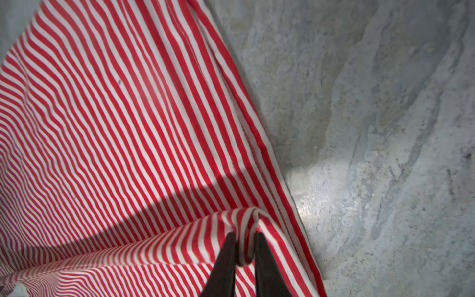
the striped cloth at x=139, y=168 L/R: Left
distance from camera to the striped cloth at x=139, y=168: 15.3cm
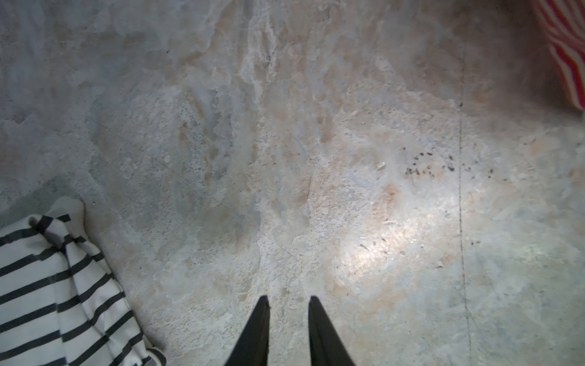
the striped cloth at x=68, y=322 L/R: Left
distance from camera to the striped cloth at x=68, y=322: 14.7cm
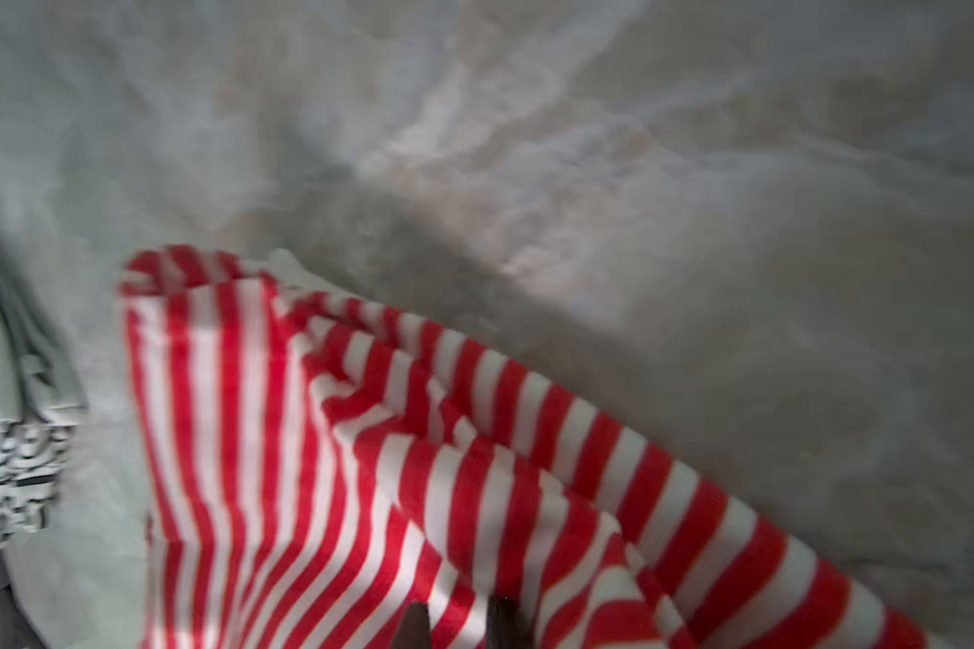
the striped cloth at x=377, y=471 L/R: Left
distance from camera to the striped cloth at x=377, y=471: 9.9cm
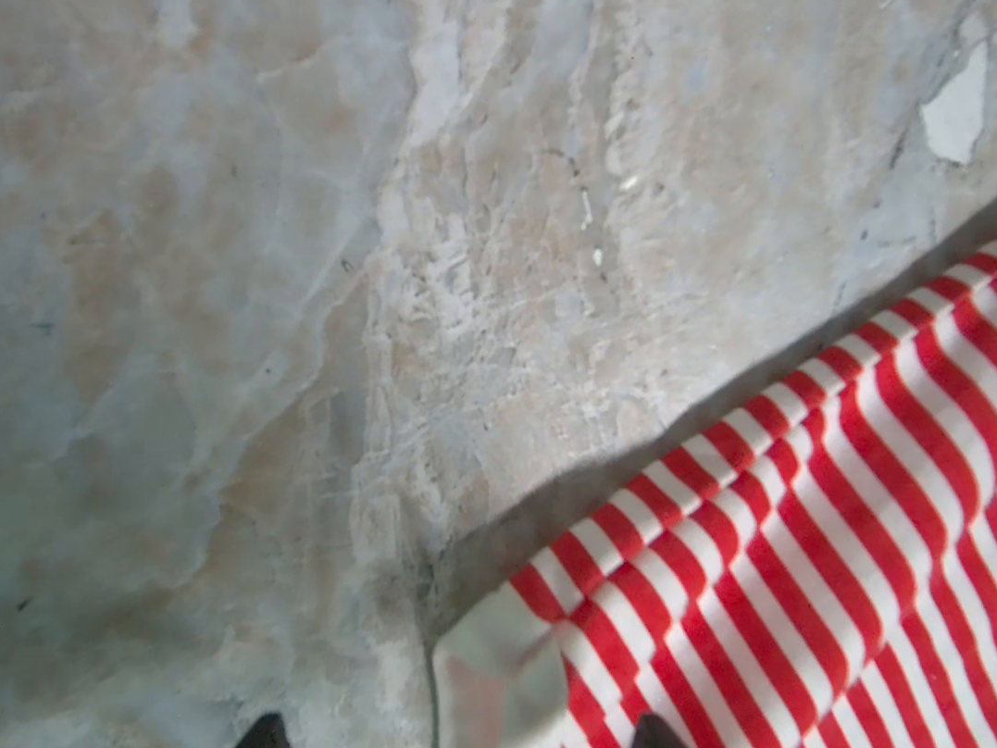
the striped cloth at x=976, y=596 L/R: Right
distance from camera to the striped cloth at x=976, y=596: 14.6cm
